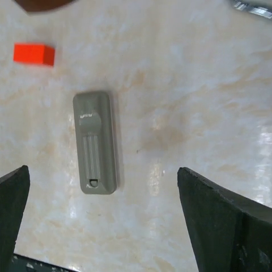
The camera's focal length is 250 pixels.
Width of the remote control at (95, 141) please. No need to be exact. Approximately 5 centimetres
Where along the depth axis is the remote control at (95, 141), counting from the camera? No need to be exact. Approximately 32 centimetres
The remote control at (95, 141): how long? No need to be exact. Approximately 13 centimetres
